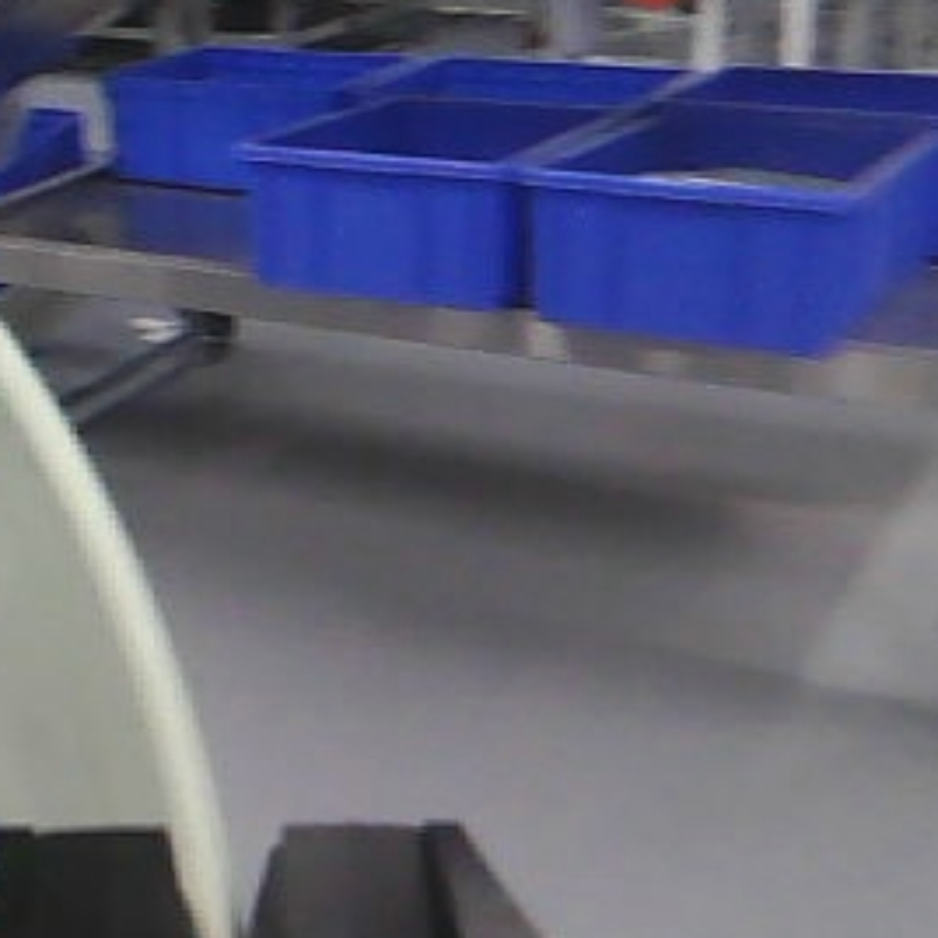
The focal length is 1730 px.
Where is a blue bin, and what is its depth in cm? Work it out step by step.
Pixel: (740, 229)
Edge pixels: (530, 209), (906, 243)
Apparent span = sqrt((906 - 530)^2 + (243 - 209)^2) = 378 px
Actual span: about 41.9 cm
Depth = focal length * actual span / apparent span = 1730 * 41.9 / 378 = 191.8 cm
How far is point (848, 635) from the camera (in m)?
2.08
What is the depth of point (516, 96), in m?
2.42
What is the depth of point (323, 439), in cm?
271.9
